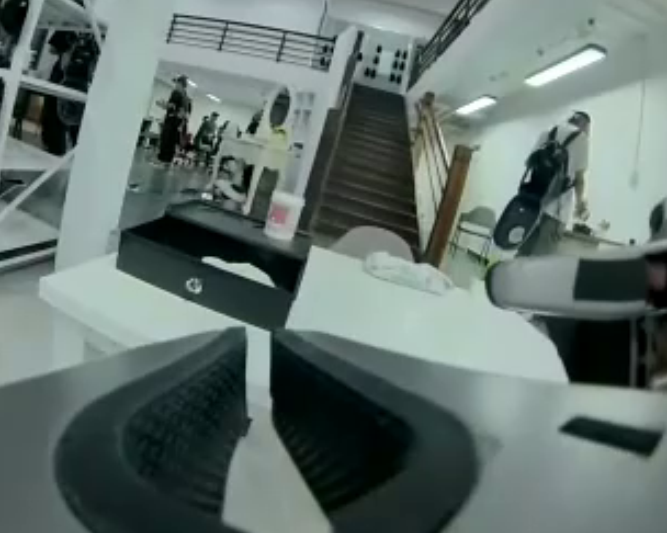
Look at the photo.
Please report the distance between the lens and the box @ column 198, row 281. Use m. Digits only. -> 0.390
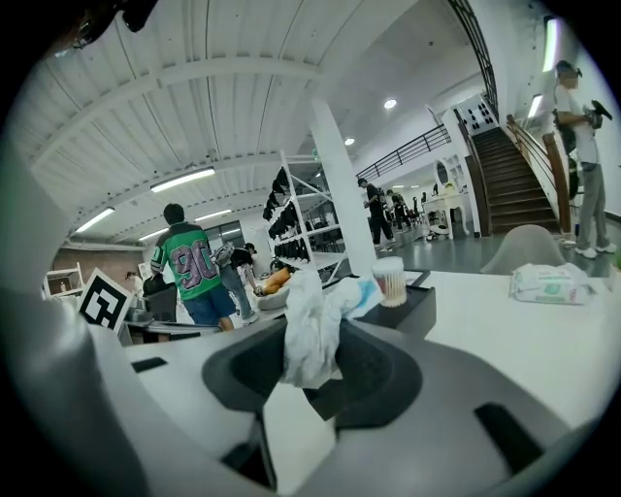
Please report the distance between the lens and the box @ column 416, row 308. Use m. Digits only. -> 0.182
